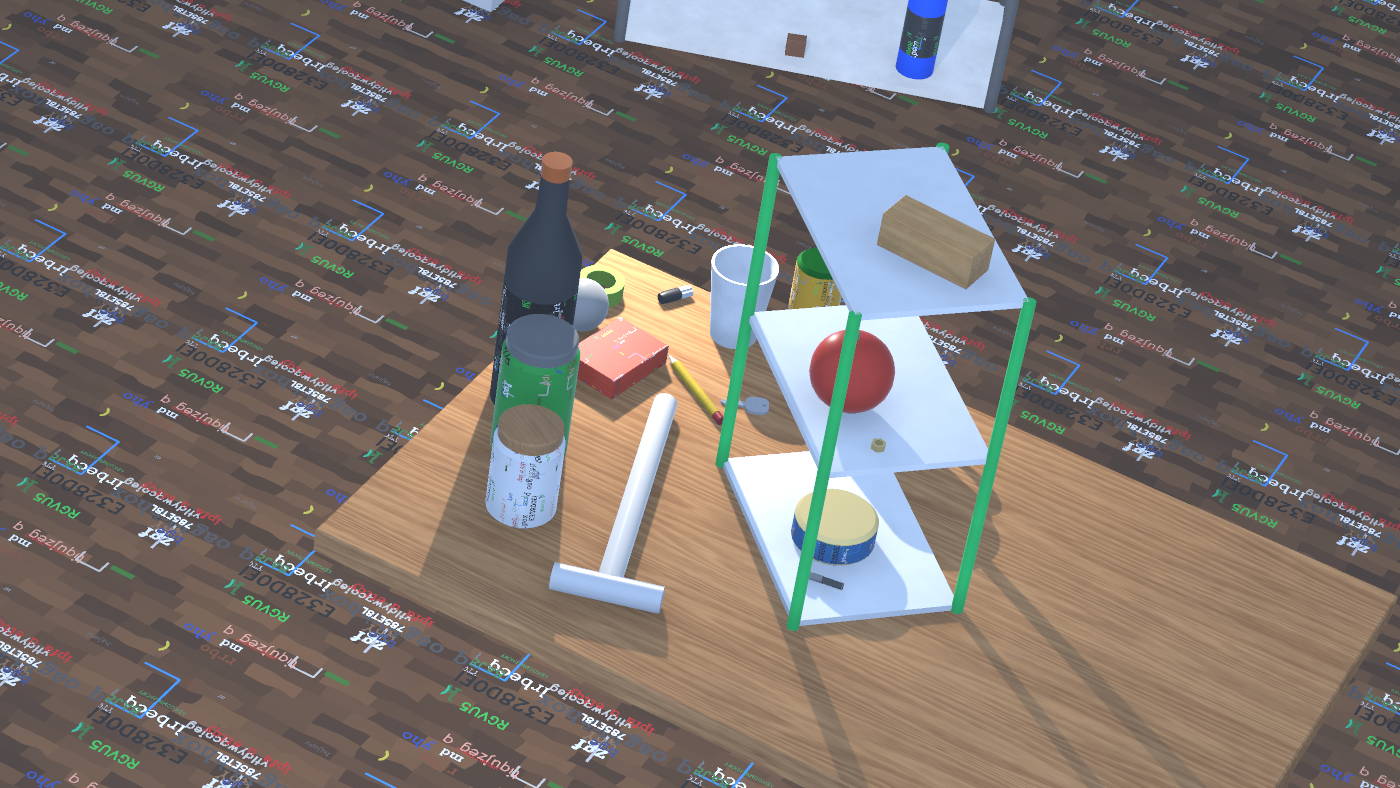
Question: What would a ruler say the block at (935, 242) is, lengthwise in metres? No need to be exact.
Answer: I'd say 0.1 m.

Question: Camera-to-box at (619, 357) range in metres? No need to be exact.
Answer: About 3.9 m.

Question: Is the block at (935, 242)'s width under 0.074 m?
Answer: Yes.

